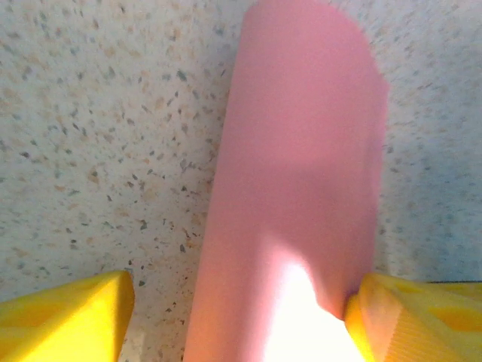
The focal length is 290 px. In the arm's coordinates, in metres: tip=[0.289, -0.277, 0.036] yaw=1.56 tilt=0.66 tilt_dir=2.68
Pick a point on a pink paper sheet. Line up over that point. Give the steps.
Pink paper sheet: pixel (290, 237)
Going straight down, the gripper lands at: (235, 281)
Error right in the picture ~ 0.020 m
Error up in the picture ~ 0.014 m
Picture right, in the arm's axes = (cos(yaw), sin(yaw)) = (cos(1.56), sin(1.56)) = (0.011, 1.000)
Picture up, in the arm's axes = (-sin(yaw), cos(yaw)) = (-1.000, 0.011)
Move = error right * picture right + error up * picture up = 0.020 * (0.011, 1.000) + 0.014 * (-1.000, 0.011) = (-0.014, 0.020) m
New position = tip + move = (0.289, -0.277) + (-0.014, 0.020) = (0.275, -0.257) m
Length of the move = sqrt((-0.014)**2 + 0.020**2) = 0.024 m
Lined up to begin with (within 0.02 m)? 0.024 >= 0.02, so no
